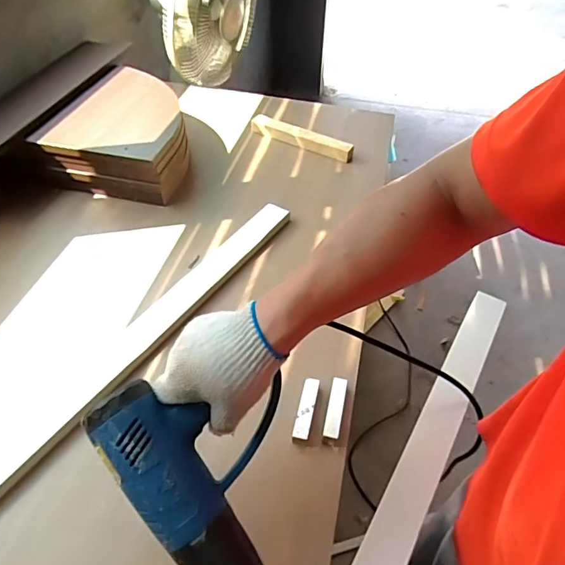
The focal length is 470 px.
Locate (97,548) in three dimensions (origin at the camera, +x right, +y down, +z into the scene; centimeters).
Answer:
(-19.0, 27.5, 48.2)

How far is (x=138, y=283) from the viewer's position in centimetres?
80.5

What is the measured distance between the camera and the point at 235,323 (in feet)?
1.418

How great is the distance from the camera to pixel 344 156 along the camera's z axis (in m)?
1.062

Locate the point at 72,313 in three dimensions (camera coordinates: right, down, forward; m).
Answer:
(-0.324, 0.047, 0.723)

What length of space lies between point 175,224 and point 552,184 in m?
0.699

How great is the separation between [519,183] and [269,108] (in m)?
1.059

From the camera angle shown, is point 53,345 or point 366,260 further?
point 53,345

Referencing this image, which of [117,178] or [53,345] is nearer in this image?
[53,345]

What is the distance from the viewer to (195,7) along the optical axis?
122.3 centimetres

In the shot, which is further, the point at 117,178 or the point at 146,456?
the point at 117,178

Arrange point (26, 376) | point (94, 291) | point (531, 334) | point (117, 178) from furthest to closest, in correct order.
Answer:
1. point (531, 334)
2. point (117, 178)
3. point (94, 291)
4. point (26, 376)

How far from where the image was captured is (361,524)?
4.111ft

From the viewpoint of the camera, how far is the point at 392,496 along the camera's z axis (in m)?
0.547

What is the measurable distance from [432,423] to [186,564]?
353mm

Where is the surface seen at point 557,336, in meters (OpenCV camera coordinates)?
(1.055, 0.209, 1.768)

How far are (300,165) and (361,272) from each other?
2.146 ft

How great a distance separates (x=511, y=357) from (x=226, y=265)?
1291mm

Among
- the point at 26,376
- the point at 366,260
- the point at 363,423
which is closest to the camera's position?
the point at 366,260

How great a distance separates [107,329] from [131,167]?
1.089 ft

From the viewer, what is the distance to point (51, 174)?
929mm

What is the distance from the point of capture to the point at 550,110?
0.299 m

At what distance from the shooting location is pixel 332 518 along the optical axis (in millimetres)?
539
